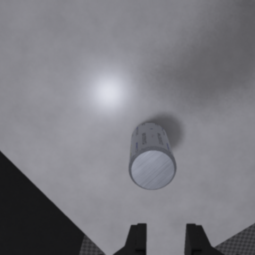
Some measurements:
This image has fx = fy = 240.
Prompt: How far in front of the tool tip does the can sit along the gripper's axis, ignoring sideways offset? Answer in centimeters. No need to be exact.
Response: 18

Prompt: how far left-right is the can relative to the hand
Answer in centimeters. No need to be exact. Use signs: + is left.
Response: 1

